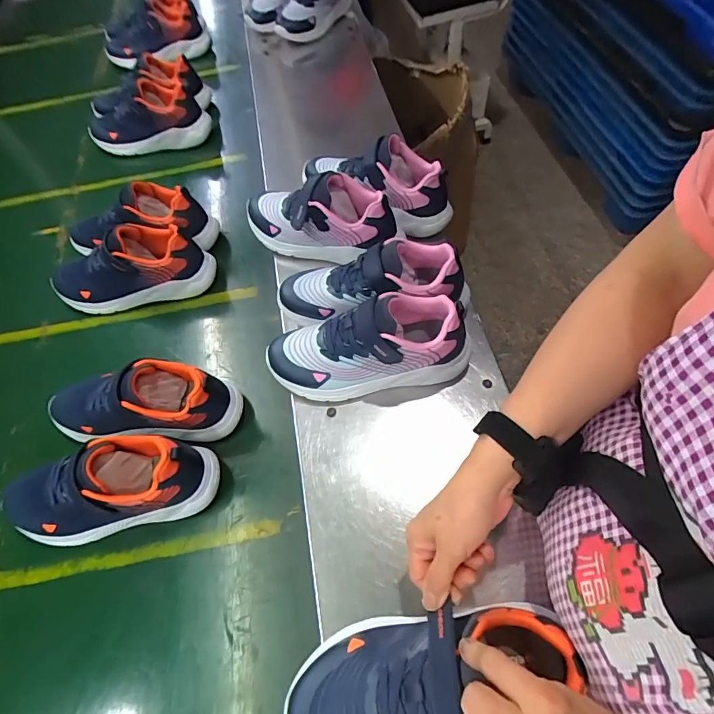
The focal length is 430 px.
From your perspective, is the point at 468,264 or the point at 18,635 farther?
the point at 468,264

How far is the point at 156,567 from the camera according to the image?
1.633 ft

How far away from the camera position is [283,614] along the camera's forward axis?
458 millimetres

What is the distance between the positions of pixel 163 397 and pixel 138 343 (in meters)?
0.159

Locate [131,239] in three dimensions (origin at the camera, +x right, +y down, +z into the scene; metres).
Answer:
(-0.336, -0.176, 0.641)

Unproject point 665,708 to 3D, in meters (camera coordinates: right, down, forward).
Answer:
(0.171, 0.195, 0.238)

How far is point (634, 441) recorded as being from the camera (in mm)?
307

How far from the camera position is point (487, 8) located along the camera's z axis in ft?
4.898

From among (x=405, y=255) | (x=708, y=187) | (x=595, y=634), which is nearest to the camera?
(x=708, y=187)

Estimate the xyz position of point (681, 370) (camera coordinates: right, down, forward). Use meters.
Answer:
(0.162, 0.007, 0.215)

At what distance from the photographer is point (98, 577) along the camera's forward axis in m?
0.495

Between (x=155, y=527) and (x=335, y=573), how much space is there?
0.230m

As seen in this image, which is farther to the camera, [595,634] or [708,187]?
[595,634]

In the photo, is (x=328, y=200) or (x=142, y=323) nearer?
(x=328, y=200)

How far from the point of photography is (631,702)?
0.261 m

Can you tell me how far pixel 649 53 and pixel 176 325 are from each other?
5.170 ft

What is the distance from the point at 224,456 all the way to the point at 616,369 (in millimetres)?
440

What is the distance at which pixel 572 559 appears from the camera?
0.315 metres

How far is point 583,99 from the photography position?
153.4cm

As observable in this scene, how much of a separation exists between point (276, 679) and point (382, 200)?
559mm

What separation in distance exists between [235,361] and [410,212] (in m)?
0.342

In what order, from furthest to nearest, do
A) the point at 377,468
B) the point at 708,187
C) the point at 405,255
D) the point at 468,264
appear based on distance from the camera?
the point at 468,264 → the point at 405,255 → the point at 377,468 → the point at 708,187

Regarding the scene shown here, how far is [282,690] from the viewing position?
42.0cm
